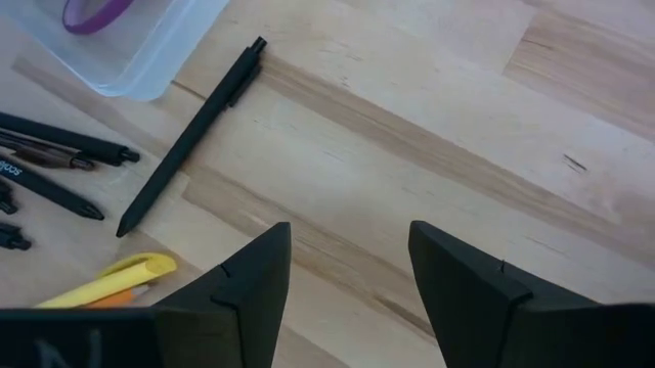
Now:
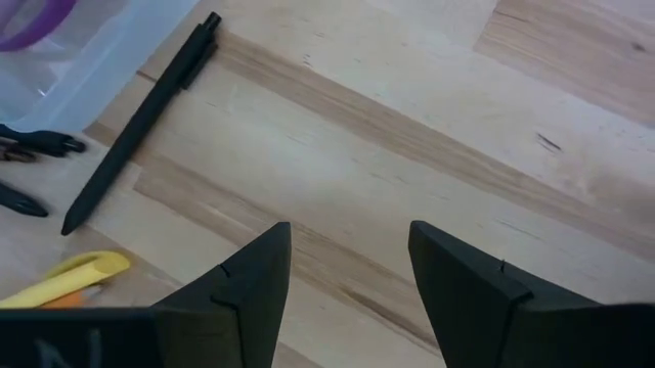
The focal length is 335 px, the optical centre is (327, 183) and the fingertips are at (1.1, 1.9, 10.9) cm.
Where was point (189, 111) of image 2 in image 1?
[235, 127]
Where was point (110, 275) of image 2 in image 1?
[159, 275]
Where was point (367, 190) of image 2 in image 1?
[399, 204]
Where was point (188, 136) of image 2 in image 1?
[233, 149]
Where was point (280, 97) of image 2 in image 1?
[320, 116]
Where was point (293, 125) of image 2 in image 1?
[331, 141]
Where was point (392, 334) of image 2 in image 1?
[419, 340]
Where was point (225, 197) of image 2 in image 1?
[266, 207]
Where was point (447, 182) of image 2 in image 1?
[476, 198]
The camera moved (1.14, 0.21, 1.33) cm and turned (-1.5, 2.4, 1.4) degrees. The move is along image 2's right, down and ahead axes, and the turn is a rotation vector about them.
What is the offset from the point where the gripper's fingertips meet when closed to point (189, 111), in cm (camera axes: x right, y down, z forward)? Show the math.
Match in image 1: (235, 127)
Lens distortion: small
Without the rotation = (235, 127) rotated by (1.5, -2.4, -1.4) degrees = (218, 120)
Disparity in x = 218 - 189 = 29 px
Pixels from centre = 218 - 327 = -109 px
Depth = (focal length · move right - pixels from centre · move ahead) / disparity = (335 · 1.14 - (-109) · 1.33) / 29 = (381.9 - (-144.97)) / 29 = 526.87 / 29 = 18.2 cm
Right of the camera = (x - centre x) · depth / focal length = (189 - 327) · 18.2 / 335 = -7.5 cm
Down from the camera = (y - centre y) · depth / focal length = (111 - 183) · 18.2 / 335 = -3.9 cm
From the fingertips = (right, down, depth) - fingertips = (-7.5, -3.9, 18.2) - (1.1, 1.9, 10.9) = (-8.6, -5.8, 7.3) cm
Between the fingers? no
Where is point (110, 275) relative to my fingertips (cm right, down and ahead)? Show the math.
Match in image 1: (159, 275)
Lens distortion: small
Without the rotation = (159, 275) rotated by (1.5, -2.4, -1.4) degrees = (145, 272)
Disparity in x = 145 - 110 = 35 px
Pixels from centre = 145 - 327 = -182 px
Depth = (focal length · move right - pixels from centre · move ahead) / disparity = (335 · 1.14 - (-182) · 1.33) / 35 = (381.9 - (-242.06)) / 35 = 623.96 / 35 = 17.8 cm
Right of the camera ≈ -11.7 cm
Down from the camera ≈ 4.9 cm
From the fingertips = (right, down, depth) - fingertips = (-11.7, 4.9, 17.8) - (1.1, 1.9, 10.9) = (-12.8, 3.0, 6.9) cm
Between the fingers? no
